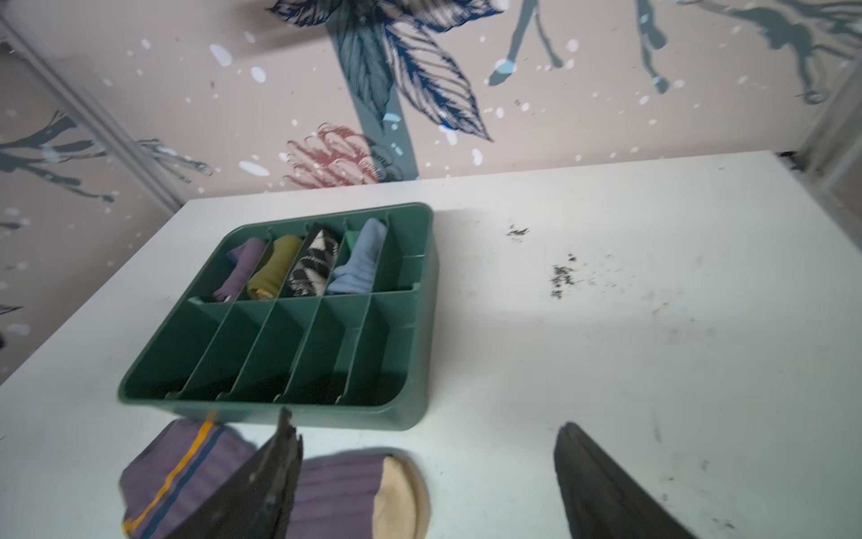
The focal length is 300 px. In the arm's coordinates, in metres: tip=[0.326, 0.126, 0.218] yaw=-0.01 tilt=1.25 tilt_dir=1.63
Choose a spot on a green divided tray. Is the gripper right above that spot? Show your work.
Green divided tray: pixel (330, 356)
Going straight down, the gripper lands at: (485, 523)
Offset right in the picture ≈ -0.153 m
Offset up in the picture ≈ 0.142 m
Picture right, in the arm's axes = (cos(yaw), sin(yaw)) = (cos(-0.01), sin(-0.01)) = (1.000, -0.010)
Picture up, in the arm's axes = (-sin(yaw), cos(yaw)) = (0.010, 1.000)
Move = offset right × picture right + offset up × picture up = -0.153 × (1.000, -0.010) + 0.142 × (0.010, 1.000) = (-0.152, 0.144) m
Target = tip + move = (0.326, 0.126) + (-0.152, 0.144) = (0.174, 0.270) m
Distance to move = √((-0.152)² + 0.144²) = 0.209 m
Lined up (within 0.02 m)? 0.209 ≥ 0.02, so no
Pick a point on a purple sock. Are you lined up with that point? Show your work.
Purple sock: pixel (249, 251)
Going straight down, the gripper lands at: (485, 523)
Offset right in the picture ≈ -0.268 m
Offset up in the picture ≈ 0.267 m
Picture right, in the arm's axes = (cos(yaw), sin(yaw)) = (cos(-0.01), sin(-0.01)) = (1.000, -0.010)
Picture up, in the arm's axes = (-sin(yaw), cos(yaw)) = (0.010, 1.000)
Move = offset right × picture right + offset up × picture up = -0.268 × (1.000, -0.010) + 0.267 × (0.010, 1.000) = (-0.265, 0.270) m
Target = tip + move = (0.326, 0.126) + (-0.265, 0.270) = (0.061, 0.396) m
Distance to move = √((-0.265)² + 0.270²) = 0.378 m
Lined up (within 0.02 m)? 0.378 ≥ 0.02, so no
